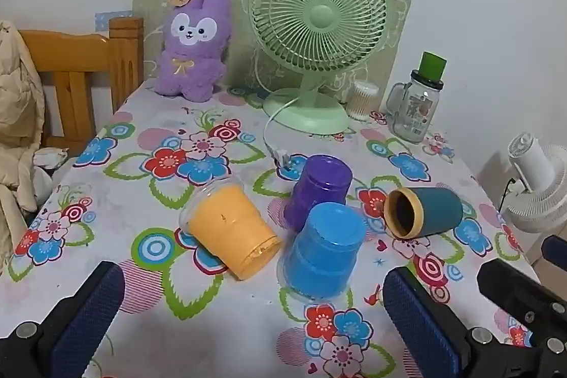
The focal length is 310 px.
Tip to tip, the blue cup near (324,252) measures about 92 mm.
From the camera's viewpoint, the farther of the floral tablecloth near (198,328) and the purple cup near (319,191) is the purple cup.
